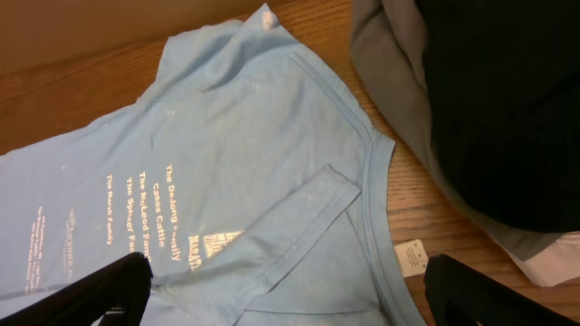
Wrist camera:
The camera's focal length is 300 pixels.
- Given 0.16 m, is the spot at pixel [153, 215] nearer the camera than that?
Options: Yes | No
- No
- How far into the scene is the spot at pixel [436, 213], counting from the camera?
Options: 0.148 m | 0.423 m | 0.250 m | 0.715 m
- 0.250 m
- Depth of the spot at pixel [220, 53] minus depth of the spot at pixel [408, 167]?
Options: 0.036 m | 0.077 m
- 0.077 m
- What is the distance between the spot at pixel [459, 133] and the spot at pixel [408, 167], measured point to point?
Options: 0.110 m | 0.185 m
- 0.110 m
